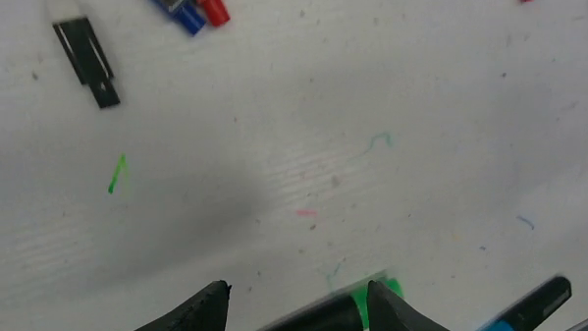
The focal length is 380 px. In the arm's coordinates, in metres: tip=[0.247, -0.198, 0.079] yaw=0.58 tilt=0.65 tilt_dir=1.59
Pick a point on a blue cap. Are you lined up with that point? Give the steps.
Blue cap: at (187, 14)
Going straight down, the gripper lands at: (255, 229)
Gap right in the image: about -0.027 m
Gap up in the image: about 0.103 m
Image right, in the arm's axes = (cos(yaw), sin(yaw)) = (cos(0.58), sin(0.58)) = (0.836, 0.548)
Image up, in the arm's axes = (-sin(yaw), cos(yaw)) = (-0.548, 0.836)
Move = gap right * image right + gap up * image up = -0.027 * (0.836, 0.548) + 0.103 * (-0.548, 0.836) = (-0.079, 0.071) m
Target = tip + move = (0.247, -0.198) + (-0.079, 0.071) = (0.168, -0.127) m
Length of the move = sqrt((-0.079)^2 + 0.071^2) = 0.106 m
Lined up (within 0.02 m)? 0.106 >= 0.02, so no
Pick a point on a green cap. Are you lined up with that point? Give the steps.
Green cap: at (358, 296)
Going straight down, the gripper lands at: (255, 229)
Gap right in the image: about 0.063 m
Gap up in the image: about -0.050 m
Image right, in the arm's axes = (cos(yaw), sin(yaw)) = (cos(0.58), sin(0.58)) = (0.836, 0.548)
Image up, in the arm's axes = (-sin(yaw), cos(yaw)) = (-0.548, 0.836)
Move = gap right * image right + gap up * image up = 0.063 * (0.836, 0.548) + (-0.050) * (-0.548, 0.836) = (0.080, -0.007) m
Target = tip + move = (0.247, -0.198) + (0.080, -0.007) = (0.327, -0.205) m
Length of the move = sqrt(0.080^2 + (-0.007)^2) = 0.080 m
Lined up (within 0.02 m)? 0.080 >= 0.02, so no
